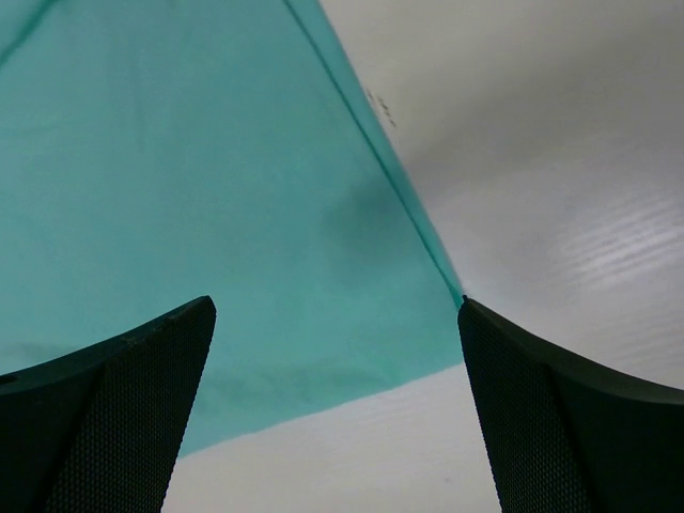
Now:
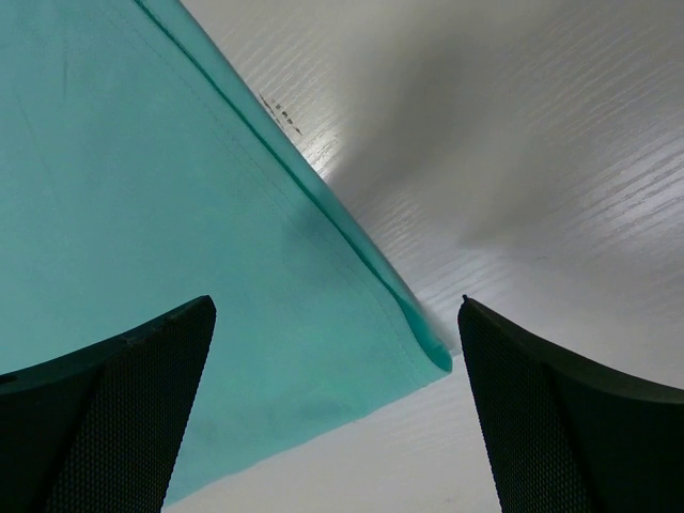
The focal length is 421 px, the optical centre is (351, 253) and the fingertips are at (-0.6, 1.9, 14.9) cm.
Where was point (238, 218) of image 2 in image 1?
[315, 187]
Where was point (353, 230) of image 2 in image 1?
[417, 209]
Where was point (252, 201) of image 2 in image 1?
[332, 173]
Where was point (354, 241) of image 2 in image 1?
[416, 219]
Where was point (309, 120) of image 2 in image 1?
[404, 113]
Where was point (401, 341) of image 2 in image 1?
[442, 320]
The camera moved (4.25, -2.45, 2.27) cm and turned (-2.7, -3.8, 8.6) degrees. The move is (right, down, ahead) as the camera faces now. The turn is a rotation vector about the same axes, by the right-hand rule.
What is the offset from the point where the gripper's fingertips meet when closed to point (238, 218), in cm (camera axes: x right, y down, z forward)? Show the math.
Same point in image 1: (315, 187)
Lens distortion: small
Corrected for the turn = (315, 187) rotated by (2.7, 3.8, -8.6) degrees = (332, 171)
Parallax in x = 332 - 238 = 94 px
Pixels from centre = 332 - 351 = -19 px
Depth = (focal length * move right - pixels from centre * move ahead) / parallax = (421 * 4.25 - (-19) * 2.27) / 94 = (1789.25 - (-43.13)) / 94 = 1832.38 / 94 = 19.5 cm
Right of the camera = (x - centre x) * depth / focal length = (238 - 351) * 19.5 / 421 = -5.2 cm
Down from the camera = (y - centre y) * depth / focal length = (218 - 253) * 19.5 / 421 = -1.6 cm
Offset = (right, down, depth) - fingertips = (-5.2, -1.6, 19.5) - (-0.6, 1.9, 14.9) = (-4.6, -3.5, 4.6) cm
Between the fingers? no
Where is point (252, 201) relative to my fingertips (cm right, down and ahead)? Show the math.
Same point in image 1: (332, 173)
Lens distortion: small
Corrected for the turn = (332, 173) rotated by (2.7, 3.8, -8.6) degrees = (346, 154)
Parallax in x = 346 - 252 = 94 px
Pixels from centre = 346 - 351 = -5 px
Depth = (focal length * move right - pixels from centre * move ahead) / parallax = (421 * 4.25 - (-5) * 2.27) / 94 = (1789.25 - (-11.35)) / 94 = 1800.6 / 94 = 19.2 cm
Right of the camera = (x - centre x) * depth / focal length = (252 - 351) * 19.2 / 421 = -4.5 cm
Down from the camera = (y - centre y) * depth / focal length = (201 - 253) * 19.2 / 421 = -2.4 cm
Offset = (right, down, depth) - fingertips = (-4.5, -2.4, 19.2) - (-0.6, 1.9, 14.9) = (-3.9, -4.3, 4.3) cm
Between the fingers? no
